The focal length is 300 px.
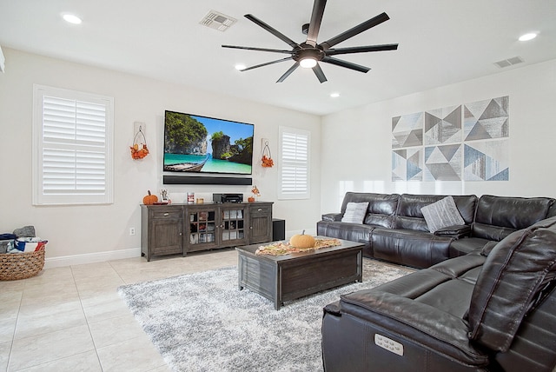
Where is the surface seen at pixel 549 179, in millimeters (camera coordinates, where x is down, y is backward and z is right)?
(-86, -4000, 3563)

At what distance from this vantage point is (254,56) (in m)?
3.94

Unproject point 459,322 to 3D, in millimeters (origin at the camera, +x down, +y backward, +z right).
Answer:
(528, -1177, 699)

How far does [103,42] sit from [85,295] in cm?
286

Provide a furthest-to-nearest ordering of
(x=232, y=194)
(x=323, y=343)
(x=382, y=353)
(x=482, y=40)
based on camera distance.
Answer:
(x=232, y=194)
(x=482, y=40)
(x=323, y=343)
(x=382, y=353)

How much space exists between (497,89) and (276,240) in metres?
4.31

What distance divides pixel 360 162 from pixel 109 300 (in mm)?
5033

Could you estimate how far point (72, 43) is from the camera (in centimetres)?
367

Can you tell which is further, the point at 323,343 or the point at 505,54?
the point at 505,54

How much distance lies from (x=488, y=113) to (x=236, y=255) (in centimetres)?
439

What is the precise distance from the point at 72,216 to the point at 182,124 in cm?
209

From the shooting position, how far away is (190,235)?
4805mm

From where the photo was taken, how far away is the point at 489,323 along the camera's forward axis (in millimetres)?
1055

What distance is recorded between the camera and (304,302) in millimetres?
2859

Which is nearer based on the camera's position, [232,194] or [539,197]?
[539,197]

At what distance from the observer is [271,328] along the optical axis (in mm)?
2361

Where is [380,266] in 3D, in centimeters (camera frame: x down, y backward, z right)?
(111, -421, 142)

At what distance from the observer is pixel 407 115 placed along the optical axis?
18.2 feet

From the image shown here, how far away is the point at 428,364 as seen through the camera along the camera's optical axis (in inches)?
46.2

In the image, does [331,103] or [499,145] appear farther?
[331,103]

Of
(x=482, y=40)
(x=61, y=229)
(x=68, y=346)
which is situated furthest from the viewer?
(x=61, y=229)

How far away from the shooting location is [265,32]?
3355mm

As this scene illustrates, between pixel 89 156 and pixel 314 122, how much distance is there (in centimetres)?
465
